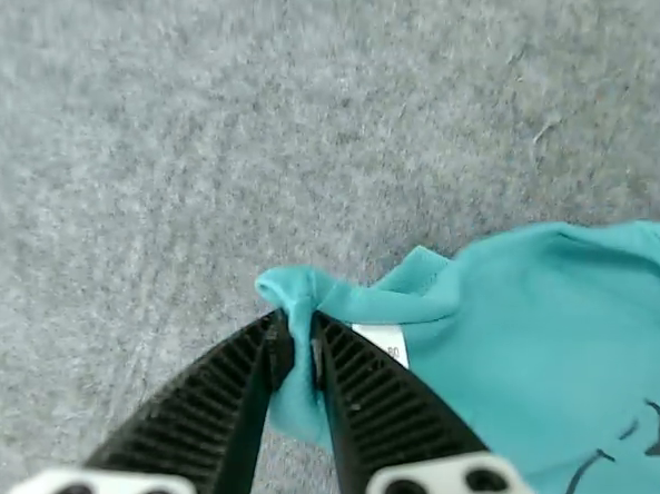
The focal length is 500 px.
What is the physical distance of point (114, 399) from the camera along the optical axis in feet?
0.627

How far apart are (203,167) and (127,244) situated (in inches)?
1.59

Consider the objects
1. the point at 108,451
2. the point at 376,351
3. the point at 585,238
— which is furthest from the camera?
the point at 585,238

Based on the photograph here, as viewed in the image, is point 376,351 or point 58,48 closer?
point 376,351

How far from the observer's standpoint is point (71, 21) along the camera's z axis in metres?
0.185

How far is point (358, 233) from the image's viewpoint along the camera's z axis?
0.633ft

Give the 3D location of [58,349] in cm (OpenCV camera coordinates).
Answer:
(-10.2, 3.9, 19.0)

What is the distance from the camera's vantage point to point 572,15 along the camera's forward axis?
0.194 meters

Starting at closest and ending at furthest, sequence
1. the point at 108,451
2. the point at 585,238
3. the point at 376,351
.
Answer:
the point at 108,451
the point at 376,351
the point at 585,238

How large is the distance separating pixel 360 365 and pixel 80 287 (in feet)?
0.424

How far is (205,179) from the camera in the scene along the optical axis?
189mm

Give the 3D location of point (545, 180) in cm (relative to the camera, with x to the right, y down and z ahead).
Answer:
(8.2, -2.5, 19.6)

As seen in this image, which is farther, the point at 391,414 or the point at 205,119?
the point at 205,119

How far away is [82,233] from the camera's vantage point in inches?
7.41

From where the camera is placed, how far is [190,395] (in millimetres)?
95

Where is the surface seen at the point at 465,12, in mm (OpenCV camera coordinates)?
(51, -88, 192)

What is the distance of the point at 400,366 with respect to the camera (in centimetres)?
10.5

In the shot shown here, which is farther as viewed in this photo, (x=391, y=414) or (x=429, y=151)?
(x=429, y=151)

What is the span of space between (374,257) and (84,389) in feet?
0.396

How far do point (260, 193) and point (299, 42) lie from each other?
58mm

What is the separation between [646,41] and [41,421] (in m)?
0.271

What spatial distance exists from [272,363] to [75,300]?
108 millimetres

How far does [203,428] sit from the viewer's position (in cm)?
8.8
